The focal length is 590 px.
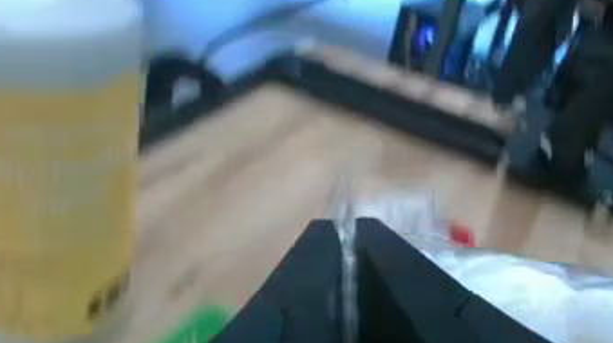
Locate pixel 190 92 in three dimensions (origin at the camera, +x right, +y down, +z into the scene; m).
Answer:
(-0.134, -0.091, 0.674)

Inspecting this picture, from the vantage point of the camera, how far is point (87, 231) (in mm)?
319

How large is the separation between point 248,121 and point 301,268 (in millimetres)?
585

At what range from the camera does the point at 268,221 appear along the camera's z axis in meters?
0.515

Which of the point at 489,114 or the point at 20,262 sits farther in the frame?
the point at 489,114

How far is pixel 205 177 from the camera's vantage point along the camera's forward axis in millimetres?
555

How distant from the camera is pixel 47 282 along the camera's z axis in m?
0.324

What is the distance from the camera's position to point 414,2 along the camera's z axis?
2.510m

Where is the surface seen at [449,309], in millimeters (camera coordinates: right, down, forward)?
(17, 17, 71)

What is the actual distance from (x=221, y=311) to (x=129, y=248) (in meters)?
0.074

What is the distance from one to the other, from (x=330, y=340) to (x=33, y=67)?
9.37 inches

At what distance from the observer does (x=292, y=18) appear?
133.54 inches

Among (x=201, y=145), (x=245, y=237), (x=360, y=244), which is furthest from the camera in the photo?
(x=201, y=145)

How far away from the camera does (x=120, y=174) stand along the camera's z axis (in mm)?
321

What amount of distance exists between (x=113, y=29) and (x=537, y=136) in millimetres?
526

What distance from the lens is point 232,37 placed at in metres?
3.027

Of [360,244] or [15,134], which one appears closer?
[360,244]

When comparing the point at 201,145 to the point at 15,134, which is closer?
the point at 15,134

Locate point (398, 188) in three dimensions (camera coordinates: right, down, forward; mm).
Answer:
(93, 17, 598)

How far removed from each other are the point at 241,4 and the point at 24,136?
337.1 cm

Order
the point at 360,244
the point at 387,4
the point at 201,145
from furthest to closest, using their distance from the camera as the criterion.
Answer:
the point at 387,4 → the point at 201,145 → the point at 360,244

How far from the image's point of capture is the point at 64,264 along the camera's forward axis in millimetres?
323

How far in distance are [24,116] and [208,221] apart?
0.813ft
